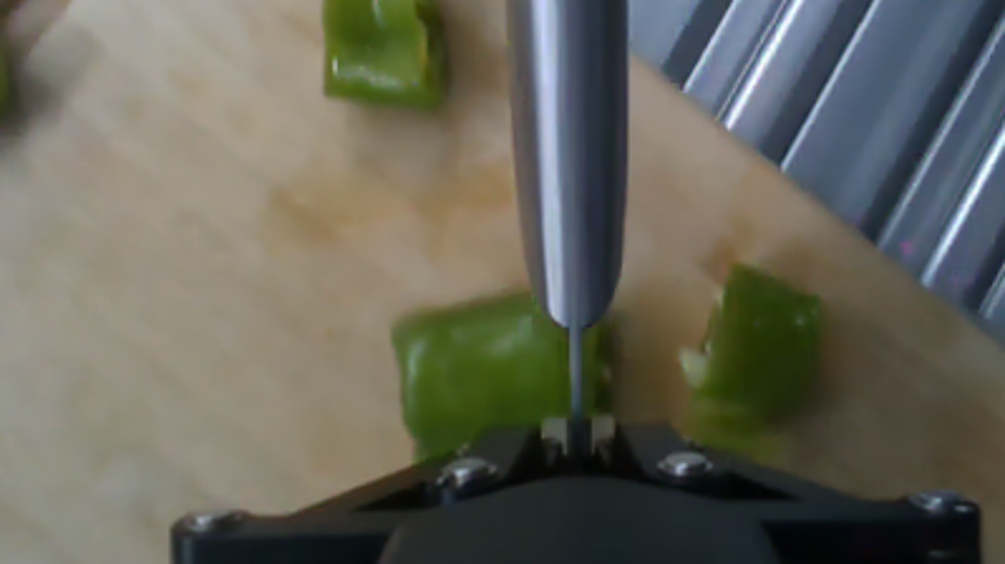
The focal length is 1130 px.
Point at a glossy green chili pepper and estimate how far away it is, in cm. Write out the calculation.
Location: (381, 18)
Endpoints: (323, 27), (441, 22)
Size in pixels = √((441 − 323)² + (27 − 22)²) = 118 px
True size ≈ 3.4 cm
Depth = focal length × true size ÷ size in pixels = 1130 × 3.4 ÷ 118 = 32.6 cm
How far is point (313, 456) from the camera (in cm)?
33.5
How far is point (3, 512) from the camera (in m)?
0.331
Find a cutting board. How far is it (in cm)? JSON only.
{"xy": [91, 361], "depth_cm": 33.4}
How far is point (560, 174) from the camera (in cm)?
15.6
